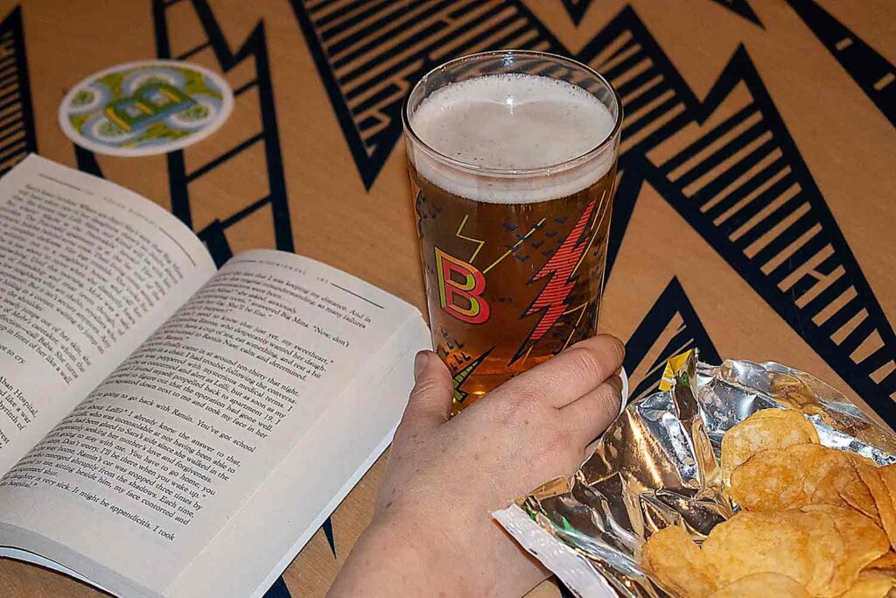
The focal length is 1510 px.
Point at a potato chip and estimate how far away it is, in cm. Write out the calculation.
Pixel: (783, 476)
Edges: (730, 495), (846, 456)
Size in pixels = √((846 − 730)² + (495 − 456)²) = 122 px
Physical size ≈ 4.8 cm
Depth = focal length × physical size ÷ size in pixels = 1510 × 4.8 ÷ 122 = 59.4 cm
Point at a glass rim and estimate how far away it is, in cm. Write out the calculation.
Pixel: (514, 171)
Edges: (402, 116), (622, 116)
Size in pixels = 622 − 402 = 220 px
Physical size ≈ 8.8 cm
Depth = focal length × physical size ÷ size in pixels = 1510 × 8.8 ÷ 220 = 60.4 cm
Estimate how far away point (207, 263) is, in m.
0.78
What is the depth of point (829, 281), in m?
0.75
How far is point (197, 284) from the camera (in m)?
0.77
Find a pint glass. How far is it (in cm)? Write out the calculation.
Pixel: (511, 209)
Edges: (494, 386), (519, 50)
Size in pixels = √((519 − 494)² + (386 − 50)²) = 337 px
Physical size ≈ 14.4 cm
Depth = focal length × physical size ÷ size in pixels = 1510 × 14.4 ÷ 337 = 64.5 cm
